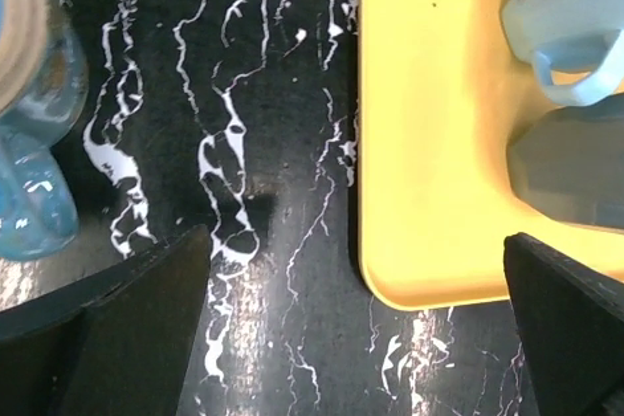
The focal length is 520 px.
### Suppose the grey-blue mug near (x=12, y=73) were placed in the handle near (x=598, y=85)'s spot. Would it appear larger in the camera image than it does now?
No.

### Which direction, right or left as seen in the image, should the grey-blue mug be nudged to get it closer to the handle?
Right.

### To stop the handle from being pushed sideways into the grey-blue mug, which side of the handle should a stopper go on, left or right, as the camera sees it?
Left.

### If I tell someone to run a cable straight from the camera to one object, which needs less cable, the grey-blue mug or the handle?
The grey-blue mug.

